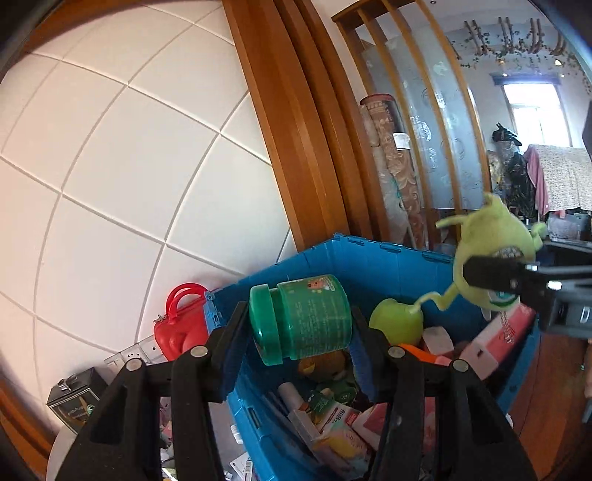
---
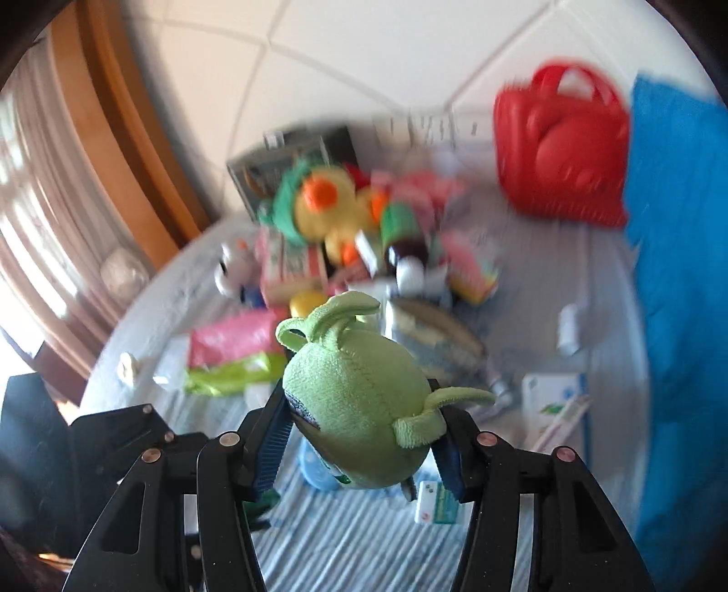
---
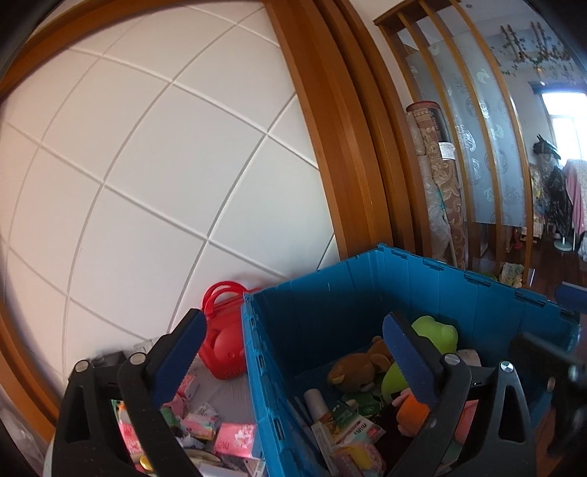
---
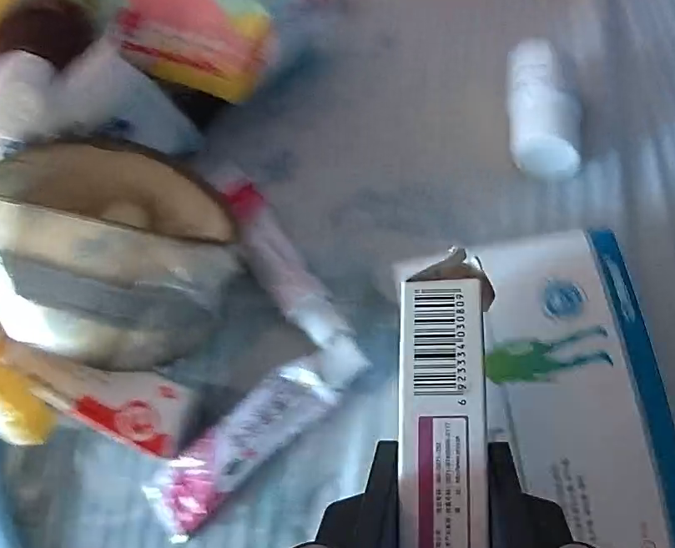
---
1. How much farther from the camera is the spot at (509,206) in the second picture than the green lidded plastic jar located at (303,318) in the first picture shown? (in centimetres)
35.0 cm
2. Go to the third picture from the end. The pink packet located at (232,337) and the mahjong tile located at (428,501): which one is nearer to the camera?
The mahjong tile
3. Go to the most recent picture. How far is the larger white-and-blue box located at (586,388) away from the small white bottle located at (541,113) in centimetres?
About 9.7 cm
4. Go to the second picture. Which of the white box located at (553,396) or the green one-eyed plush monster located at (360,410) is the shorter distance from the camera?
The green one-eyed plush monster
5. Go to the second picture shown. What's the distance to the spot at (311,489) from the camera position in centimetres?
About 22.9 cm
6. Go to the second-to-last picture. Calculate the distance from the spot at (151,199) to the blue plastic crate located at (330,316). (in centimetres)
About 64.2 cm
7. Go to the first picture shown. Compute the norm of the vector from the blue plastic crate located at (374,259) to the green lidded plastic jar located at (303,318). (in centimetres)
About 45.3 cm
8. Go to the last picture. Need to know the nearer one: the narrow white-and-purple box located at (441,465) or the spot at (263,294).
The narrow white-and-purple box located at (441,465)
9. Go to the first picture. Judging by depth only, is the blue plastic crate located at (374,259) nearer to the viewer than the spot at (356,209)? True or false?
True
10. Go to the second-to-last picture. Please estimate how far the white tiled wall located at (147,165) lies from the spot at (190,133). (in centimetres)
About 17.8 cm
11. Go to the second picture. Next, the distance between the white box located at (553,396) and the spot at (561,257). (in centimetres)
About 23.5 cm
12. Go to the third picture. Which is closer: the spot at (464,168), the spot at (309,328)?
The spot at (309,328)
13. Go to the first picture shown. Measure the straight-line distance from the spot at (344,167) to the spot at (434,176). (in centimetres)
About 75.8 cm
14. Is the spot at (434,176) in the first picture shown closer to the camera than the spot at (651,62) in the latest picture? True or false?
False
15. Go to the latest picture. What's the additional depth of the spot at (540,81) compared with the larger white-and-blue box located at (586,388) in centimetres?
About 4.6 cm
